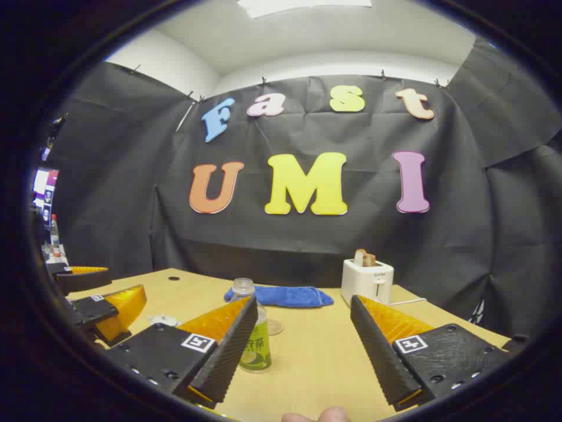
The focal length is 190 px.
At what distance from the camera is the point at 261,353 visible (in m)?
0.196

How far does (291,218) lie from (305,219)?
0.184 feet

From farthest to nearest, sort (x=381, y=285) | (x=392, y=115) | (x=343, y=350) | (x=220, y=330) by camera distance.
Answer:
(x=392, y=115) > (x=381, y=285) > (x=343, y=350) > (x=220, y=330)

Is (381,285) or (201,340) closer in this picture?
(201,340)

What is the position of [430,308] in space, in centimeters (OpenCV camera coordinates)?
(44.7, 34.4, 36.1)

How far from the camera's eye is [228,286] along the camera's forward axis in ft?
2.277

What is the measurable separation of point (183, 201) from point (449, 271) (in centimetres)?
138.5

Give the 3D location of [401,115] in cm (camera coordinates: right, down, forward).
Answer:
(60.4, -58.3, 70.3)

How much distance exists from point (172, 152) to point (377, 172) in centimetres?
131.5

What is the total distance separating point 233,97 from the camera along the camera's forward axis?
1.112m

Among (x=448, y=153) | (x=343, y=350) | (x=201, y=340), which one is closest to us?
(x=201, y=340)

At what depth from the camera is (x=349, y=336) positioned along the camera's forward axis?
0.321 metres

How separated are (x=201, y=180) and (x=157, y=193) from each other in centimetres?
41.1

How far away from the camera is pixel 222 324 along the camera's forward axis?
9.4 cm

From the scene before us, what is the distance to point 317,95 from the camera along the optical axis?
905 millimetres

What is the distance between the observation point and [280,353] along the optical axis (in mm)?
270

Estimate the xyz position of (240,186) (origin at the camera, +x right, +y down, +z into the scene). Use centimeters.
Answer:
(-19.7, -13.2, 87.9)

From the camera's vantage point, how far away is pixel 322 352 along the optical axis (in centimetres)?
26.8

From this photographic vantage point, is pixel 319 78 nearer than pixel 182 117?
Yes

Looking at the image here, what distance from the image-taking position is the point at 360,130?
0.775 meters

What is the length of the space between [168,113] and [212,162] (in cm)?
78.4

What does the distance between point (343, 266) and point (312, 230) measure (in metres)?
0.210

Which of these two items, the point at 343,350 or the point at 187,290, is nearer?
the point at 343,350
